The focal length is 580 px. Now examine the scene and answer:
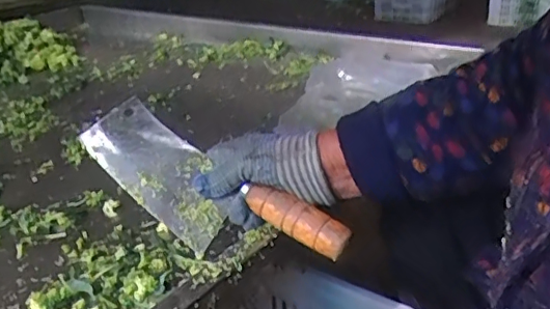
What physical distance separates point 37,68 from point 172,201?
851mm

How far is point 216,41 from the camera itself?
4.275ft

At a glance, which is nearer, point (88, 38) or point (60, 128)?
point (60, 128)

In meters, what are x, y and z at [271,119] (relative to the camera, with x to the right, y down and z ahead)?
(-0.005, -0.052, 0.866)

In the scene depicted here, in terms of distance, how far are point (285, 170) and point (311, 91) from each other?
43.4 centimetres

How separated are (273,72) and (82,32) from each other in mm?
672

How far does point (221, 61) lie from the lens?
1.185 metres

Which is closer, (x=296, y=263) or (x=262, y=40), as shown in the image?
(x=296, y=263)

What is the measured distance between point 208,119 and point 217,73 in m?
0.240

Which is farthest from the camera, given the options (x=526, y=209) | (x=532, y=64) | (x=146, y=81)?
(x=146, y=81)

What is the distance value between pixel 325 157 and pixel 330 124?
1.353ft

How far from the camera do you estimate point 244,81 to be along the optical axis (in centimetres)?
103.9

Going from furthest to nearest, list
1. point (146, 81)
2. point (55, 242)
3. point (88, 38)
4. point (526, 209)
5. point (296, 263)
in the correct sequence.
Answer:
point (88, 38)
point (146, 81)
point (296, 263)
point (55, 242)
point (526, 209)

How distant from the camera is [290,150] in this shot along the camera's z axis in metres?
0.472

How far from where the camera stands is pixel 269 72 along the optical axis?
1.102 m

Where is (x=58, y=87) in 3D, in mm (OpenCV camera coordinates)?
(-401, -124, 1075)

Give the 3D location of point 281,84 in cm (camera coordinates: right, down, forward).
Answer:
(1.2, -12.4, 103.0)

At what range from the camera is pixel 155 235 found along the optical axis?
1.915 feet

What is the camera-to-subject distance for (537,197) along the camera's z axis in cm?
24.4

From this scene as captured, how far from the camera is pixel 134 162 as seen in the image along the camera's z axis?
53.9cm

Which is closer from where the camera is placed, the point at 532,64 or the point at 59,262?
the point at 532,64

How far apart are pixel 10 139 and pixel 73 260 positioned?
1.330 ft

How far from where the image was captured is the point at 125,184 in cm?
52.6
